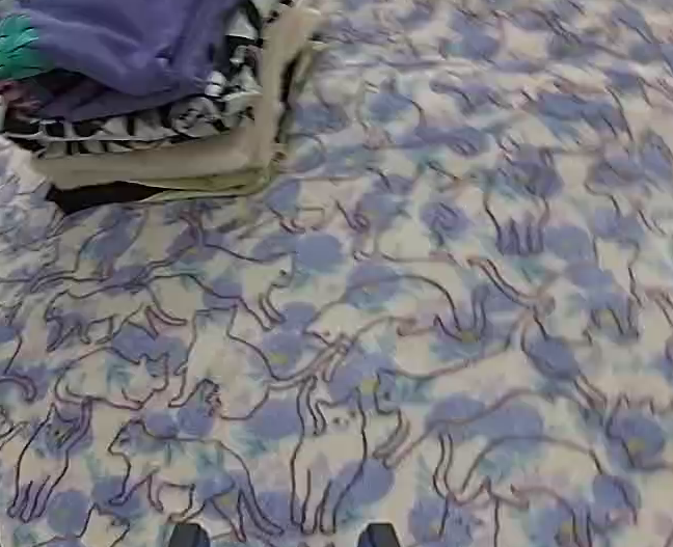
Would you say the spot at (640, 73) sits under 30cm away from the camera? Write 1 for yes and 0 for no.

0

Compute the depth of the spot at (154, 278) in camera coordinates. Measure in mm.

Around 581mm

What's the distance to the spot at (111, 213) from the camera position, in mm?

Around 658mm

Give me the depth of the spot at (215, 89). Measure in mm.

Around 527mm

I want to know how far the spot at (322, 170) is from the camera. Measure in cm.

Around 61.3cm

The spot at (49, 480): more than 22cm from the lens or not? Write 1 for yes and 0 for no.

1

